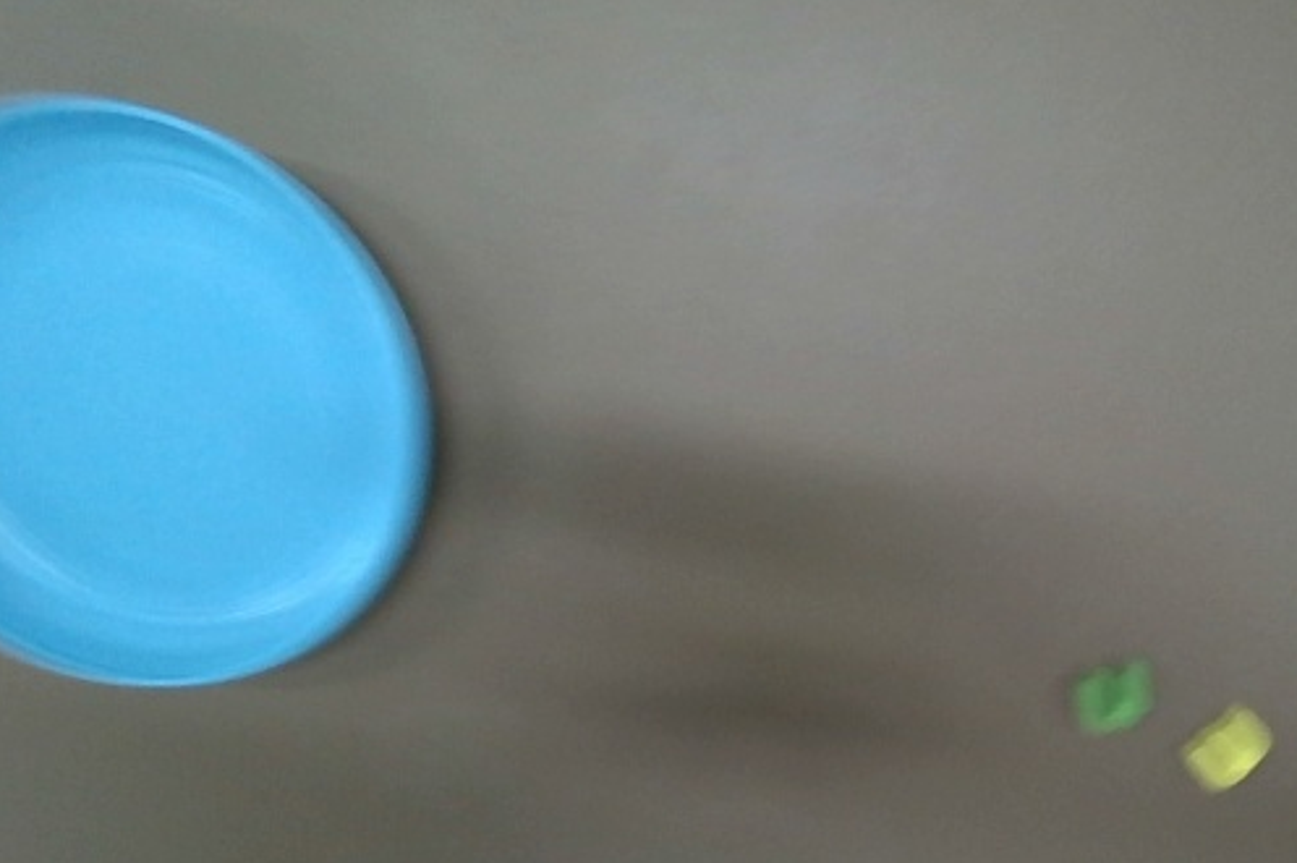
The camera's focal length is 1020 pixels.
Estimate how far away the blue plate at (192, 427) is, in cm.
35.0
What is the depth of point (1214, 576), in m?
0.396
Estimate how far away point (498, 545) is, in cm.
38.2
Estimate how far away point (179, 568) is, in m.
0.372
